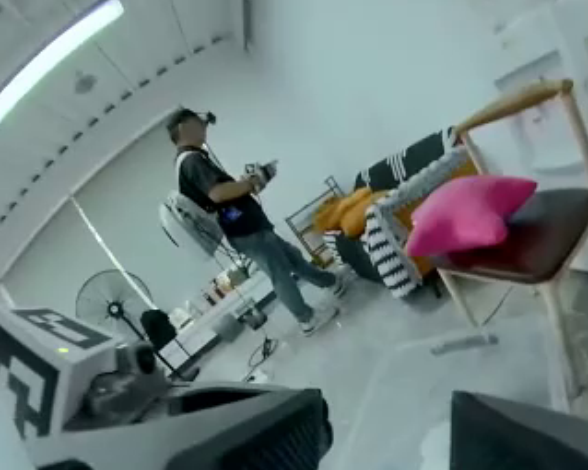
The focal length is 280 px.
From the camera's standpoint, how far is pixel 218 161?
3.264 meters

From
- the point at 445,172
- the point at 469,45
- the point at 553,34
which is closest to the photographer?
the point at 553,34

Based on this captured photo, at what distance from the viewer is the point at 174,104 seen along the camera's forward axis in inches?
125.62

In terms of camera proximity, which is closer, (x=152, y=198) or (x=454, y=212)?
(x=454, y=212)

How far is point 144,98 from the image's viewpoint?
315.5 cm

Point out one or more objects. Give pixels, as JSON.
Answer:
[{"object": "person", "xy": [233, 218]}]

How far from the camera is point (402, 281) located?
113.6 cm

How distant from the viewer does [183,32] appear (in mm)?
2634

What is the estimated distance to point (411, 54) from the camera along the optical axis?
3.828 feet

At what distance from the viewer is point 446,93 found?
111.9 centimetres

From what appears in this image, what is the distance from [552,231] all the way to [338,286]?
1.896m

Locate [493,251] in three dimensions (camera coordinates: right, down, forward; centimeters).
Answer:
(42.0, 3.1, 49.3)

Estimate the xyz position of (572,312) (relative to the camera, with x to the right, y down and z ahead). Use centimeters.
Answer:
(84.3, 23.7, 55.9)

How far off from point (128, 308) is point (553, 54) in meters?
3.714

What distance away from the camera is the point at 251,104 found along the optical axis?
3221 millimetres

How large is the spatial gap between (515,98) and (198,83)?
3.452 m

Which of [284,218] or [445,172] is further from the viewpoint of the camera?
[284,218]

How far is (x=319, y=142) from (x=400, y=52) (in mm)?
1827
